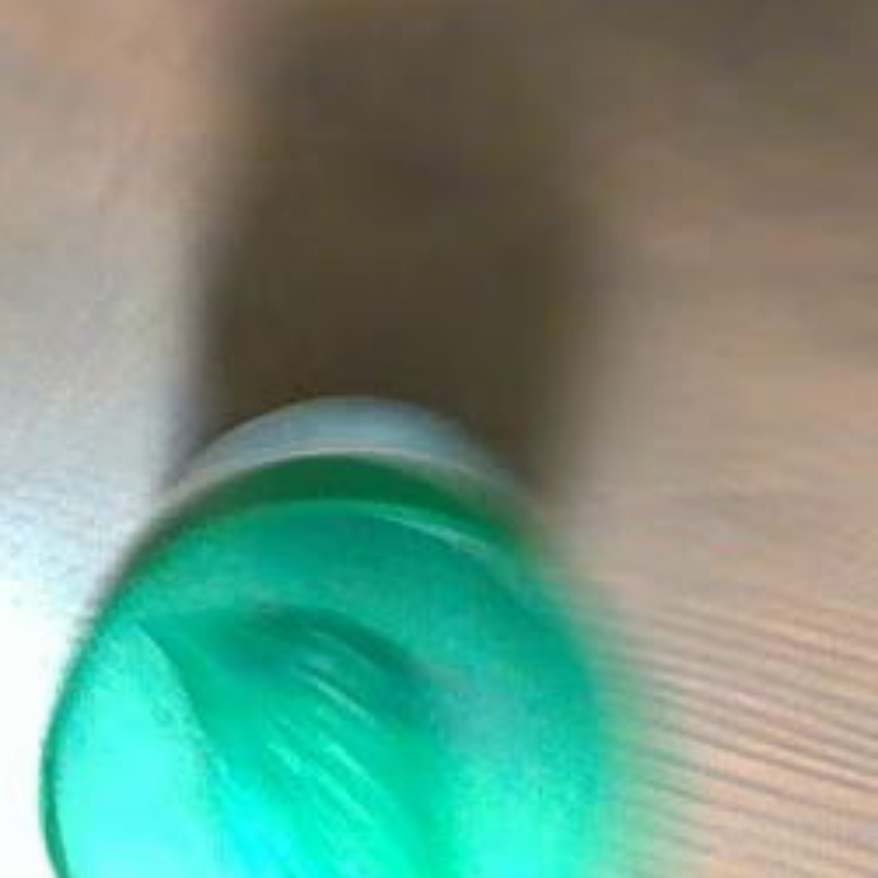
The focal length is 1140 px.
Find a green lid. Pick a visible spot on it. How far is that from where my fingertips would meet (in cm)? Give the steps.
Where the fingertips would meet: pixel (312, 829), depth ≈ 9.5 cm
Green lid: pixel (337, 736), depth ≈ 11.6 cm
Ahead = object depth - fingertip depth = 11.6 - 9.5 = 2.1 cm
Right of the fingertips ≈ 0.2 cm
Down from the fingertips ≈ -0.2 cm
Total distance = sqrt(ahead^2 + right^2 + down^2) = sqrt(2.1^2 + 0.2^2 + (-0.2)^2) = 2.1 cm
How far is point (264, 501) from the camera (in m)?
0.12
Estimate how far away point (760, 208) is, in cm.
19.0
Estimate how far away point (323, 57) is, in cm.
18.7
